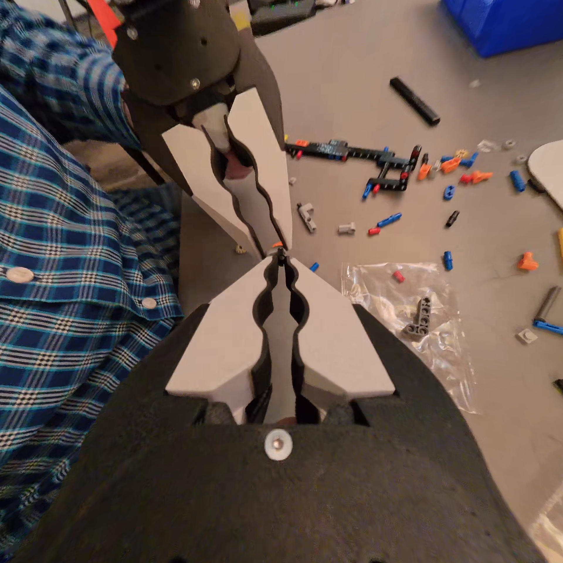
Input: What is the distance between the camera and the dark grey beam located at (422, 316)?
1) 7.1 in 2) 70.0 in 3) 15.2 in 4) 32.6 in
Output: 1
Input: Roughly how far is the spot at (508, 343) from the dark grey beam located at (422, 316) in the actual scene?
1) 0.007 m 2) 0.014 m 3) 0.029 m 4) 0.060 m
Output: 4
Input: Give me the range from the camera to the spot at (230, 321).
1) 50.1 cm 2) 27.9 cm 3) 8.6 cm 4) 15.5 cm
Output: 3
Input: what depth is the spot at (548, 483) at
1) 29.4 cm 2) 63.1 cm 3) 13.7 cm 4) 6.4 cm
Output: 3
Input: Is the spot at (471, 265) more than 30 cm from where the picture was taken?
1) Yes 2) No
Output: 2
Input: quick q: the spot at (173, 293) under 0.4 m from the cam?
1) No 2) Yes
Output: 2
